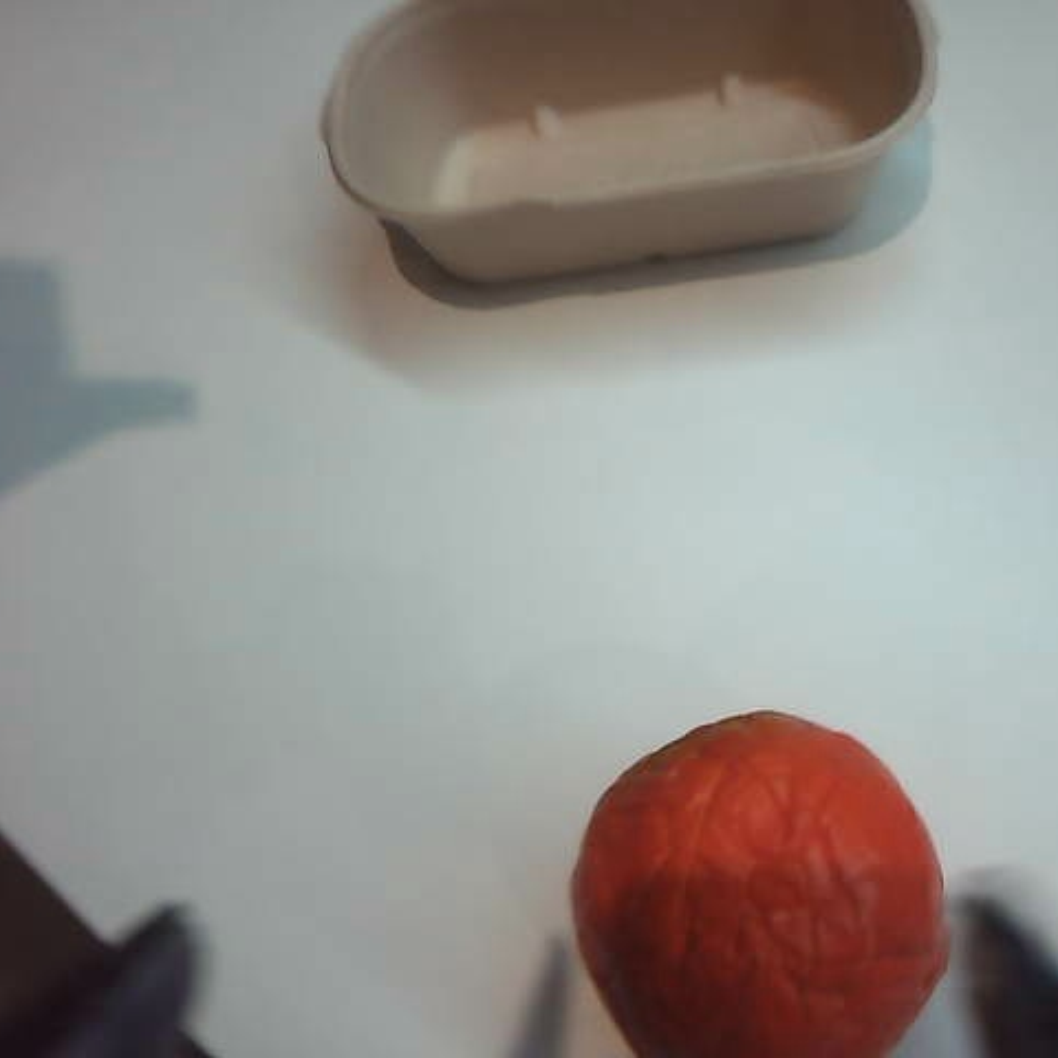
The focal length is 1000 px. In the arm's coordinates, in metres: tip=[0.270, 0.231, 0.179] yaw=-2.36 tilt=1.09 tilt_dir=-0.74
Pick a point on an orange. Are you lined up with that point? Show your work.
Orange: at (761, 882)
Going straight down, the gripper lands at: (682, 1013)
Offset right in the image ≈ 0.014 m
Offset up in the image ≈ 0.020 m
Image right, in the arm's axes = (cos(yaw), sin(yaw)) = (cos(-2.36), sin(-2.36)) = (-0.710, -0.704)
Image up, in the arm's axes = (-sin(yaw), cos(yaw)) = (0.704, -0.710)
Move = offset right · image right + offset up · image up = 0.014 · (-0.710, -0.704) + 0.020 · (0.704, -0.710) = (0.004, -0.024) m
New position = tip + move = (0.270, 0.231) + (0.004, -0.024) = (0.274, 0.207) m
Length of the move = √(0.004² + (-0.024)²) = 0.024 m
Lined up (within 0.02 m)? 0.024 ≥ 0.02, so no
